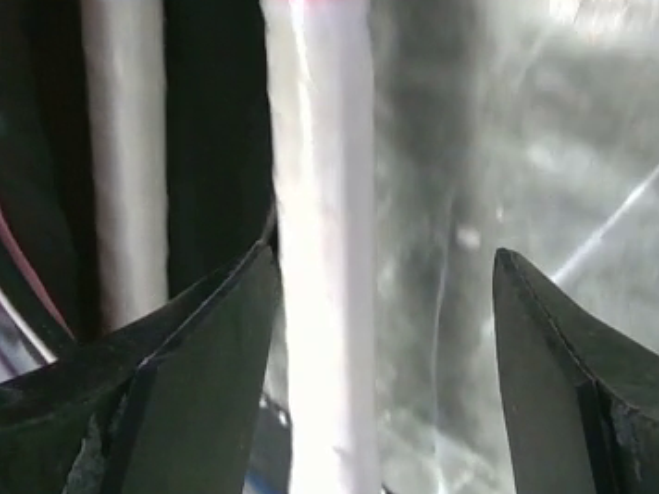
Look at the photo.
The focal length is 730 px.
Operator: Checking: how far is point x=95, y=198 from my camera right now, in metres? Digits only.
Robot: 0.228
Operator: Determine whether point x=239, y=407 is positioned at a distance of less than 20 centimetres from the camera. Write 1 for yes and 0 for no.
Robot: 1
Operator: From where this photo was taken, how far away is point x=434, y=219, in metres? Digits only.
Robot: 0.218
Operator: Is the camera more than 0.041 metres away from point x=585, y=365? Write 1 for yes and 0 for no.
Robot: 1
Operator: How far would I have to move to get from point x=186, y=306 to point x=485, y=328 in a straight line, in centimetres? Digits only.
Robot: 13.1
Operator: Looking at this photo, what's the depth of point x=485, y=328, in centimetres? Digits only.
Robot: 22.4
